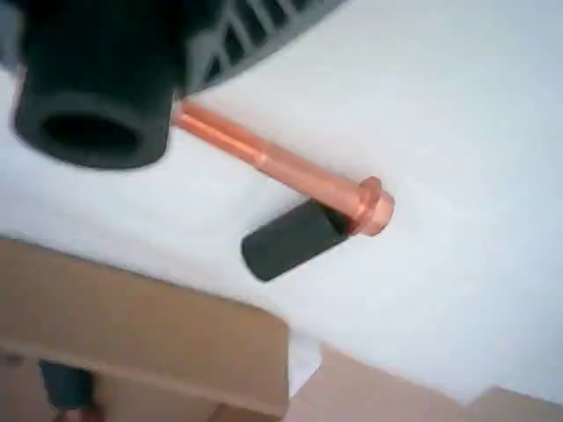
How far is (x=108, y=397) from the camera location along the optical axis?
20.3 cm

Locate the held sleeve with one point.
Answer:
[92,105]

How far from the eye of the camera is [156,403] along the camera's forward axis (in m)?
0.205

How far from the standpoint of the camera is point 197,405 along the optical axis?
0.675 feet

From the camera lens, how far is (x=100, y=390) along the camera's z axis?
203 millimetres
